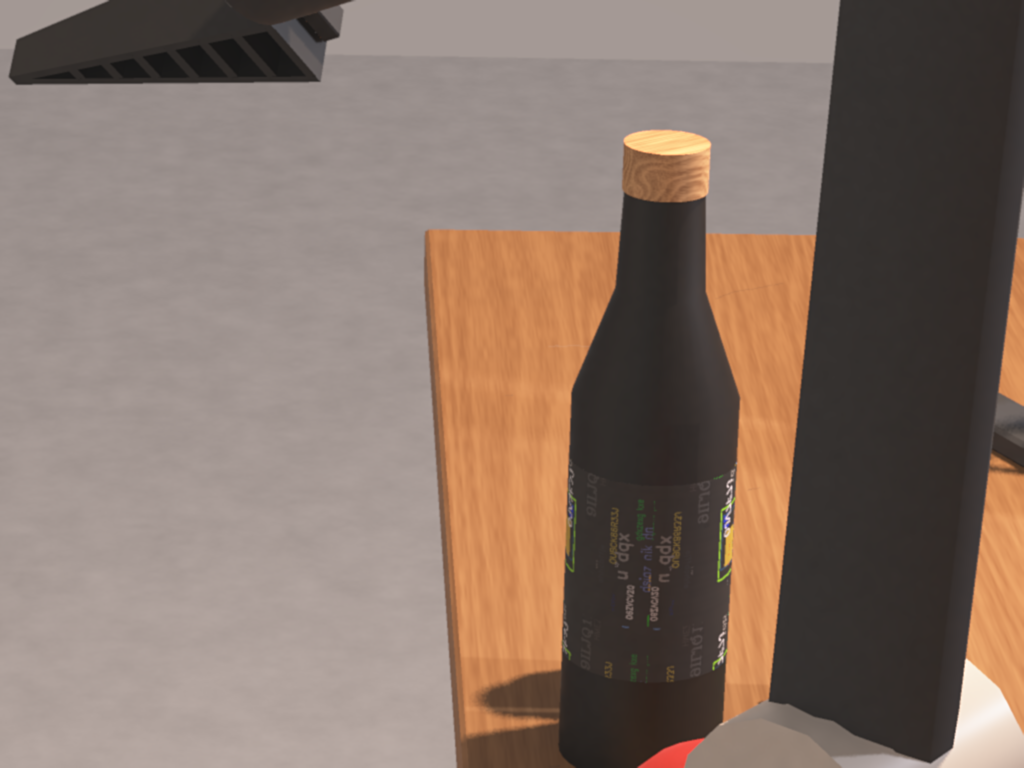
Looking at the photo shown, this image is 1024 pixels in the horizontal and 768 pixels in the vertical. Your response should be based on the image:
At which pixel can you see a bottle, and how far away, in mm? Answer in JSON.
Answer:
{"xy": [650, 482], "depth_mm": 1322}

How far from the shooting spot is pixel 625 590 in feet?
4.388

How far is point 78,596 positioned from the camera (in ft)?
12.559

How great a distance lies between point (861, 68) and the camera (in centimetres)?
86.5

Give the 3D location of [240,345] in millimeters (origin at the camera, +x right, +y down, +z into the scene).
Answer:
(-327, -46, 4558)

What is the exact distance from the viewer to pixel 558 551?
5.135ft

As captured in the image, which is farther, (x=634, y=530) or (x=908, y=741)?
(x=634, y=530)

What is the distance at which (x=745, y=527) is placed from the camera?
159.6 cm

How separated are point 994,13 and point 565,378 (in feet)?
3.015

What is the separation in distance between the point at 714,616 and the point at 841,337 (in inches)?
18.66

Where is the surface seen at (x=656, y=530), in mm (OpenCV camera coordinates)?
(51, 51, 1328)

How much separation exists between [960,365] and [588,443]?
1.485ft

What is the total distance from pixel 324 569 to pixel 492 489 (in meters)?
2.296

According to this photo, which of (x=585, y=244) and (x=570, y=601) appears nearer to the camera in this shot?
(x=570, y=601)

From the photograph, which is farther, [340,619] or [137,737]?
[340,619]

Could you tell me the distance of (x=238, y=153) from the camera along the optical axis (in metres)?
5.319

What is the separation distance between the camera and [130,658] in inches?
145.22

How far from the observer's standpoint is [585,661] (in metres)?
1.356
